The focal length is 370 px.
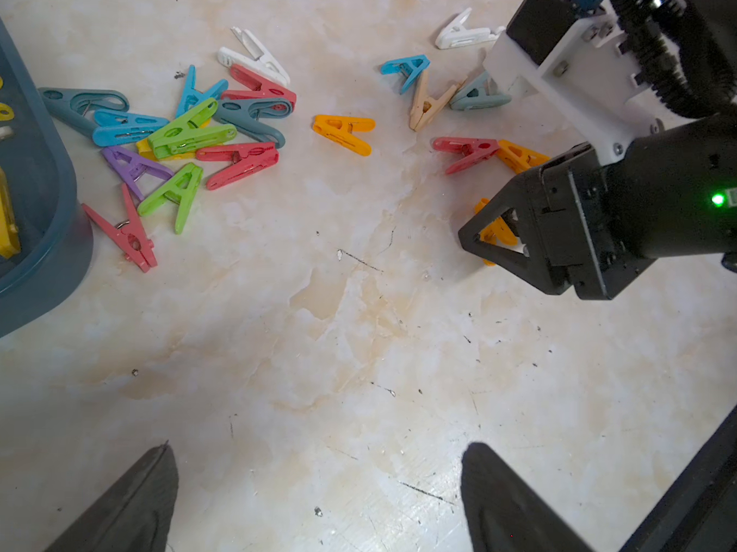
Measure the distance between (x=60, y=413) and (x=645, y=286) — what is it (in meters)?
0.43

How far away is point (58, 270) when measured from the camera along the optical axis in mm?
154

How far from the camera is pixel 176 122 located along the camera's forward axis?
219 millimetres

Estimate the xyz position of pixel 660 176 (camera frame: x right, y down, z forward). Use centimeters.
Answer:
(12.7, -4.2, 18.4)

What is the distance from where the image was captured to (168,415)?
0.19 meters

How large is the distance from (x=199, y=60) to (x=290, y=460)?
0.28 meters

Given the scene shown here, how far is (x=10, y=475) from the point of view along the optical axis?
156 millimetres

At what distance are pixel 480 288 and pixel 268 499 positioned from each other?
0.19m

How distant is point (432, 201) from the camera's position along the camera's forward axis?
299mm

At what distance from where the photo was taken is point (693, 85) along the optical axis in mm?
177

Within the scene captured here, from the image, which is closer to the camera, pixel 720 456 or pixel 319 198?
pixel 319 198

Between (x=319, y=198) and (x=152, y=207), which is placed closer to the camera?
(x=152, y=207)

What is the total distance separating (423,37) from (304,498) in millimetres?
379

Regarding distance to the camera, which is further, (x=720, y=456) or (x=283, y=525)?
(x=720, y=456)

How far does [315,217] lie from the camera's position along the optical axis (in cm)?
25.9

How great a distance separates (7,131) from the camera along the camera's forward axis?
192mm

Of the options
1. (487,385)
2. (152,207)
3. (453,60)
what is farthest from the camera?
(453,60)

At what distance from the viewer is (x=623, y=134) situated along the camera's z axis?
7.87 inches

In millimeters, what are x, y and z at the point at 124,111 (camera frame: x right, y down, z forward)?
(-172, -109, 230)

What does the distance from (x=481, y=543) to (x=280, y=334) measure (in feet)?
0.51

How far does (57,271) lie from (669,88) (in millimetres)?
293

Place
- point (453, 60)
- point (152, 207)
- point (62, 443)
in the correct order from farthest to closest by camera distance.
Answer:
point (453, 60)
point (152, 207)
point (62, 443)

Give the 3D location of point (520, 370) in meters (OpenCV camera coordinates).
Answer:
(0.102, 0.061, 0.275)
